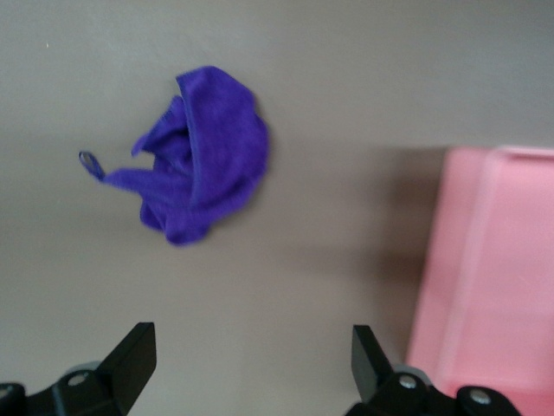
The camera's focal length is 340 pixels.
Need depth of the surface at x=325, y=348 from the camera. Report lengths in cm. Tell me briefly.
Approximately 43.7 centimetres.
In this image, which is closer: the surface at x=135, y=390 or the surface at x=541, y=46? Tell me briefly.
Looks like the surface at x=135, y=390.
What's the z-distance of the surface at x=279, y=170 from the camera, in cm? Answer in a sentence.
The camera is 37.5 centimetres from the surface at x=279, y=170.
